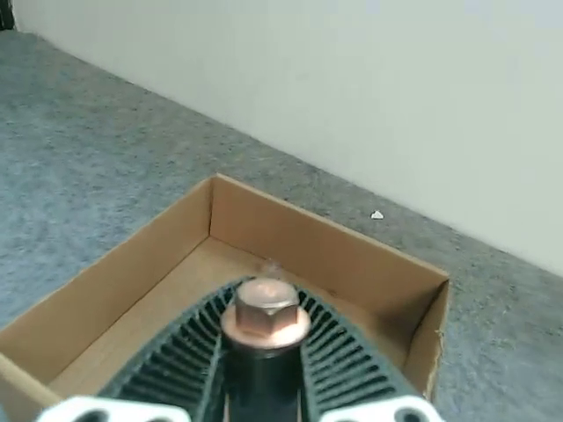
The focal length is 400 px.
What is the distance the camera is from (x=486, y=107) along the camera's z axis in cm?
28.2

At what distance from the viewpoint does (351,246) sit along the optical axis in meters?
0.223

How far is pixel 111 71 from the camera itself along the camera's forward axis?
18.25 inches

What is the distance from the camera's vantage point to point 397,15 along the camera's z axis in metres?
0.284

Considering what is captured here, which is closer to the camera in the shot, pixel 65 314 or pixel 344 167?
pixel 65 314

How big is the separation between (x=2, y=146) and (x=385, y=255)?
0.311m

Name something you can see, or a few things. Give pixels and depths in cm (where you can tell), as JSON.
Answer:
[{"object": "black sleeve", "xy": [261, 377]}, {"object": "pale wall", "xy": [352, 88], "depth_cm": 32.4}, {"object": "open cardboard box", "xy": [343, 255], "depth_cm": 22.9}]

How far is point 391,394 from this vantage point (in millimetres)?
80

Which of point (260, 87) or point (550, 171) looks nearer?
point (550, 171)

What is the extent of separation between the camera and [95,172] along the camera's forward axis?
31.0 centimetres

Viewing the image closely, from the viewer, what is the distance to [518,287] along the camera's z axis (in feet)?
0.941

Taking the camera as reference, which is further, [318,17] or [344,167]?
[344,167]

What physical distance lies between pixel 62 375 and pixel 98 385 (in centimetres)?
1.7

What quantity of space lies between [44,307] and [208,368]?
0.354 feet

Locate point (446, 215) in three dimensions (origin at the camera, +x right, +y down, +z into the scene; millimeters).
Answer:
(129, 4, 332)

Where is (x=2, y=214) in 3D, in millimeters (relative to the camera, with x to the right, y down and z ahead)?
(-190, 2, 260)

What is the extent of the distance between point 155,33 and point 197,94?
2.84 inches

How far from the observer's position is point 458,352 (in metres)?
0.234
